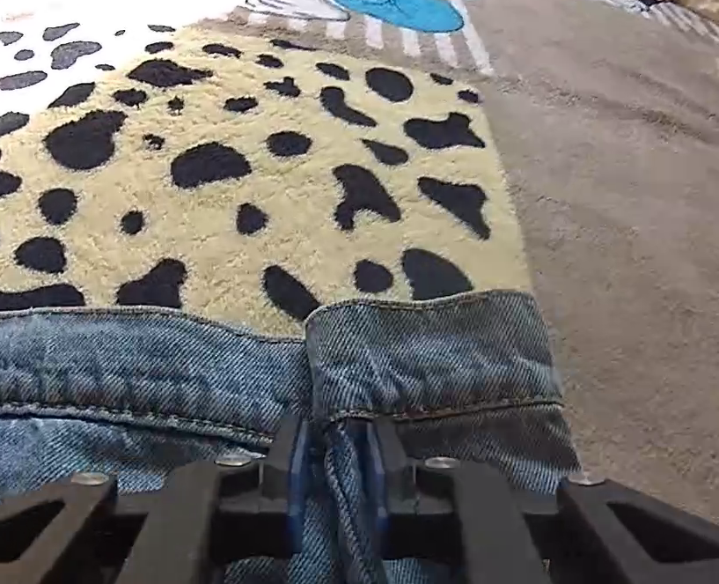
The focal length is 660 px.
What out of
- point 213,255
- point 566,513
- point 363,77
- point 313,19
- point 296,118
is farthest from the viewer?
point 313,19

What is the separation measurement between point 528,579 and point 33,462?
11.6cm

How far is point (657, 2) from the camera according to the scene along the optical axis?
646mm

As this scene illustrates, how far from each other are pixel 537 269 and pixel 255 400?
13.1 centimetres

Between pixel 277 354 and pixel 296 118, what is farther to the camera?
pixel 296 118

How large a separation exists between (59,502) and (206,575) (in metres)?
0.028

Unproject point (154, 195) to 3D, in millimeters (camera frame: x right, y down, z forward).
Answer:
(-74, -35, 228)

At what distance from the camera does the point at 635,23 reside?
1.778 ft

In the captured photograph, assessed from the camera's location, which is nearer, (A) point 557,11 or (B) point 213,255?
(B) point 213,255

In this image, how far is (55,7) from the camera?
35.7 cm

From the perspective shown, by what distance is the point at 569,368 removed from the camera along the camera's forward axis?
207mm

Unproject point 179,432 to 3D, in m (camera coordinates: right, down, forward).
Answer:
(-0.042, 0.033, 0.149)

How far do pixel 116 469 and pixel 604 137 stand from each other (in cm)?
30.4

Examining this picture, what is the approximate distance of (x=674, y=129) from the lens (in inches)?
14.72

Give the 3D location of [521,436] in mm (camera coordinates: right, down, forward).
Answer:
(37, 33, 146)

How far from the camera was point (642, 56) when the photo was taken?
1.524 ft

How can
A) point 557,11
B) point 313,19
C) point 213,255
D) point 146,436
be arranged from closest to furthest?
point 146,436, point 213,255, point 313,19, point 557,11

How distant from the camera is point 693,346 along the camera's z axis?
228 millimetres

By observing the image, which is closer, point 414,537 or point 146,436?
point 414,537

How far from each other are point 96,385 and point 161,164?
0.117 metres

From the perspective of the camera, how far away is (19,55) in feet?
0.993

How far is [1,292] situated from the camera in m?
0.184

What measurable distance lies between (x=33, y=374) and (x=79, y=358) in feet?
0.042
